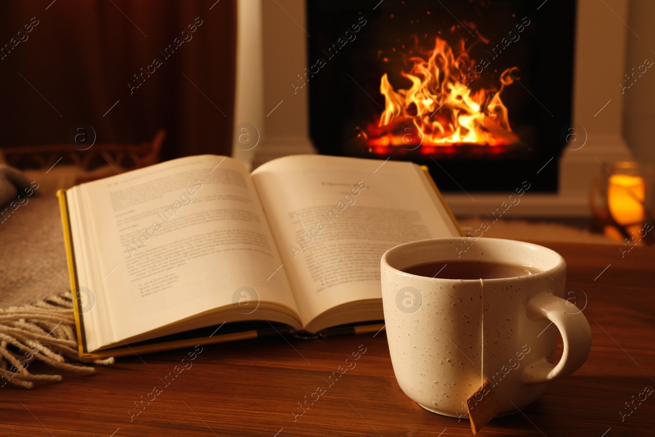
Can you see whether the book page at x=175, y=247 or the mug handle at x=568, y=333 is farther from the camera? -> the book page
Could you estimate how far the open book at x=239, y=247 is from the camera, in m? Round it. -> 0.60 metres
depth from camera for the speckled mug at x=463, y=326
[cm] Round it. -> 46 centimetres
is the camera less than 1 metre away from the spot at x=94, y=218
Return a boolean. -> true
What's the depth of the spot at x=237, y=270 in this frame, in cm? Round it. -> 58 centimetres
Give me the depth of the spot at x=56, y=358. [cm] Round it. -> 53 centimetres
